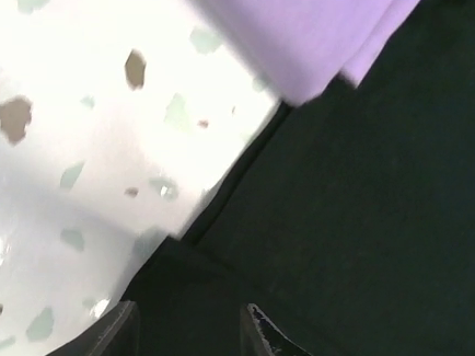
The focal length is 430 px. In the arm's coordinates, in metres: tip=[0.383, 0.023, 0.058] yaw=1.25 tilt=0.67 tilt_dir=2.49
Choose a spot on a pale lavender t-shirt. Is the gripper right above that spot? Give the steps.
Pale lavender t-shirt: pixel (310, 29)
Spot straight below the gripper: (166, 274)
Error right in the picture ~ 0.050 m
Error up in the picture ~ 0.099 m
Picture right, in the arm's axes = (cos(yaw), sin(yaw)) = (cos(1.25), sin(1.25)) = (0.315, 0.949)
Picture up, in the arm's axes = (-sin(yaw), cos(yaw)) = (-0.949, 0.315)
Move = error right * picture right + error up * picture up = 0.050 * (0.315, 0.949) + 0.099 * (-0.949, 0.315) = (-0.078, 0.079) m
Goal = tip + move = (0.383, 0.023) + (-0.078, 0.079) = (0.305, 0.102) m
Length of the move = sqrt((-0.078)**2 + 0.079**2) = 0.111 m
Lined up (within 0.02 m)? 0.111 >= 0.02, so no
